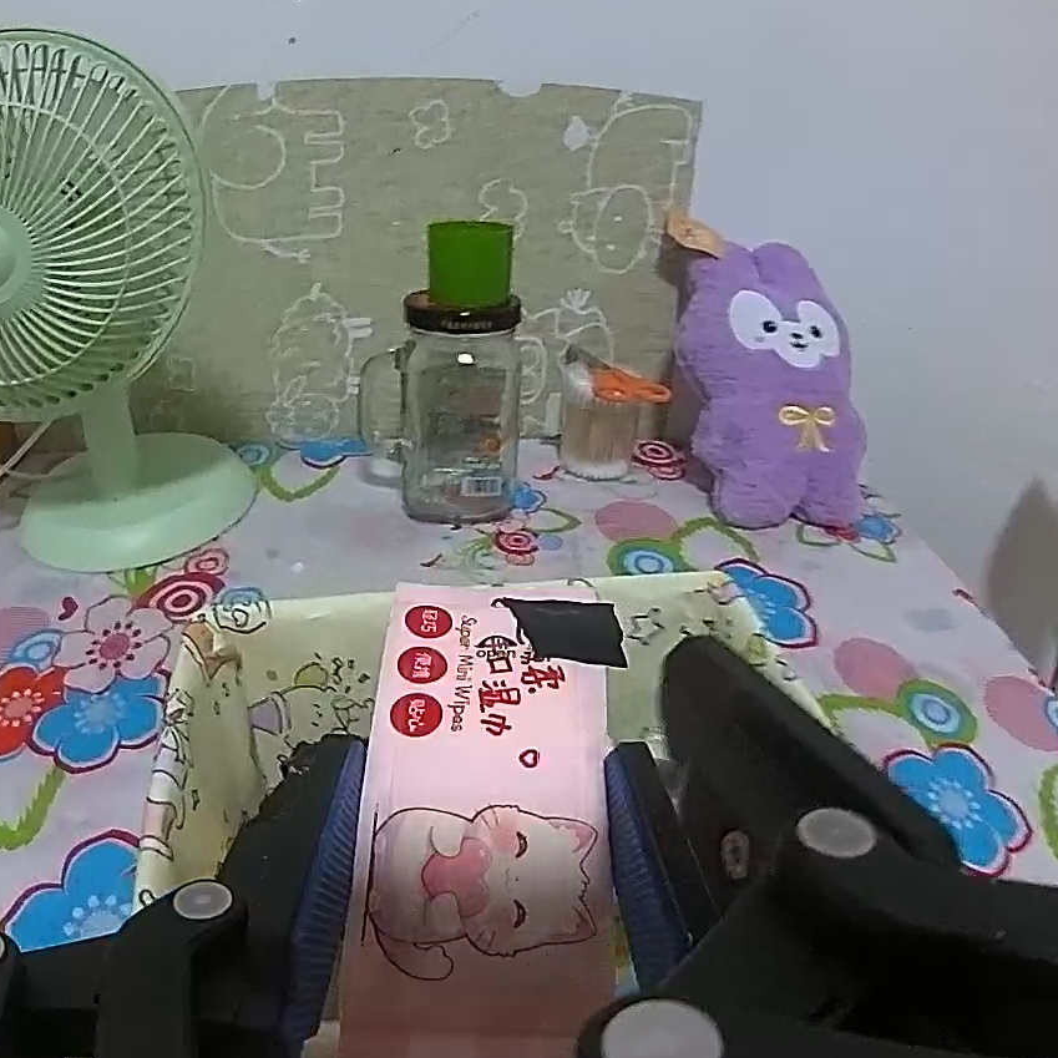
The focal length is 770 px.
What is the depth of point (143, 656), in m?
0.372
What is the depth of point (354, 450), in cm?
58.5
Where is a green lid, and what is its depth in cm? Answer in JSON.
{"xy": [466, 254], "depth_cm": 41.5}
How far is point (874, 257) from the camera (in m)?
0.555
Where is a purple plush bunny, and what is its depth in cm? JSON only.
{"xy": [764, 350], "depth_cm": 48.8}
